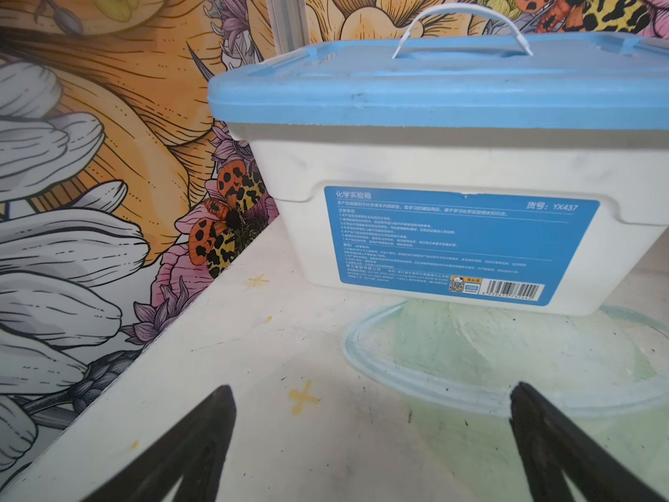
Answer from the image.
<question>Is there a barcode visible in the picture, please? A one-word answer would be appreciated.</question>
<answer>Yes</answer>
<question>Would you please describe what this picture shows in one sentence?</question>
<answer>A white plastic box with a blue lid and a blue label printed in Chinese stands on a marked white surface, beside walls covered in colourful floral artwork, with two dark gripper fingers in the foreground.</answer>
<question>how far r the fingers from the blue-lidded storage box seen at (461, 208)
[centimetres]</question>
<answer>~12.9 cm</answer>
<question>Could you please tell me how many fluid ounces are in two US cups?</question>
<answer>16 fluid ounces</answer>
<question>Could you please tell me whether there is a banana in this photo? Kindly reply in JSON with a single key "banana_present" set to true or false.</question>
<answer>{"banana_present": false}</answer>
